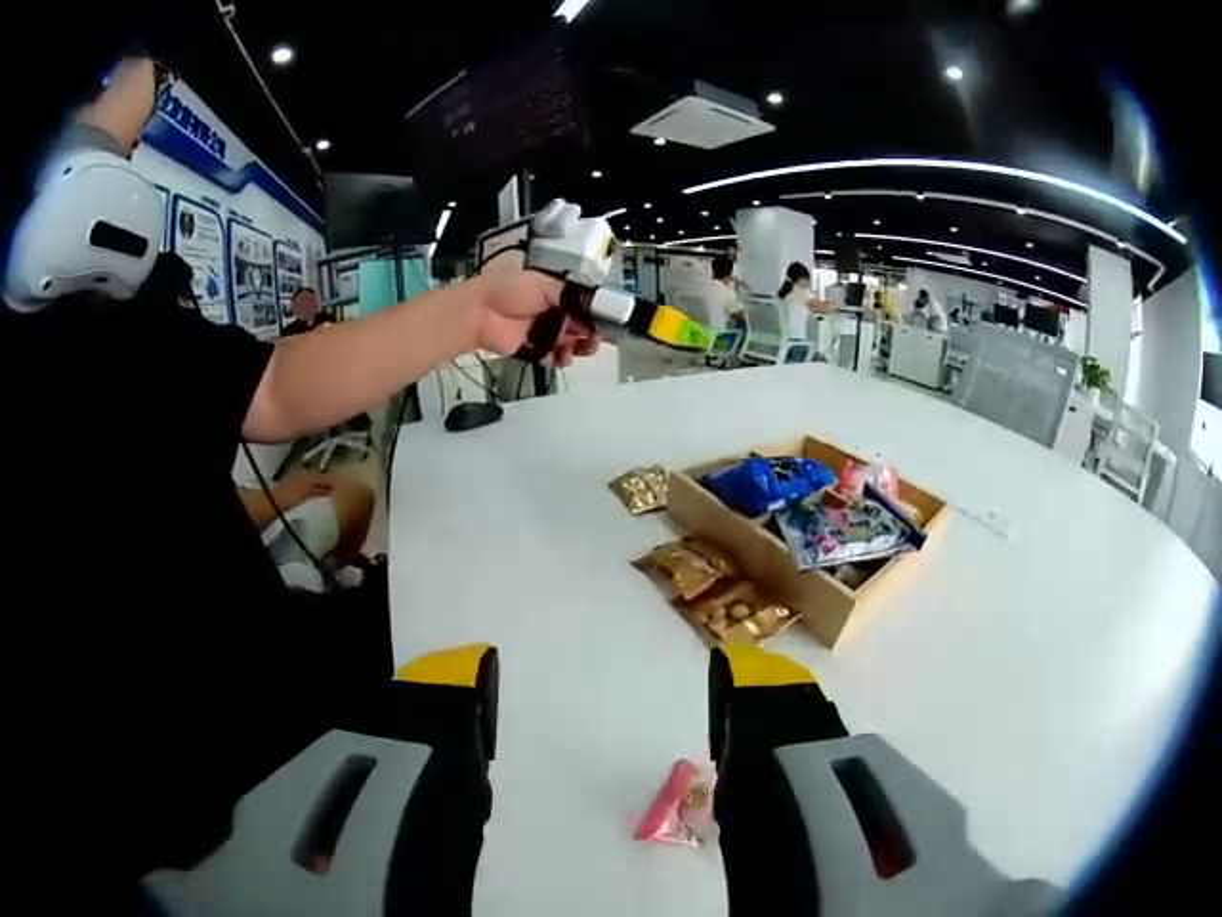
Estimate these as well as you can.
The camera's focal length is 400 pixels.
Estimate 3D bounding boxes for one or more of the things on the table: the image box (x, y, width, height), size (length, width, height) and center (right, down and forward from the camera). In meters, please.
1. gold snack packet: [632, 541, 90, 59], [0.058, 0.036, 0.017], [0.050, 0.084, 0.287] m

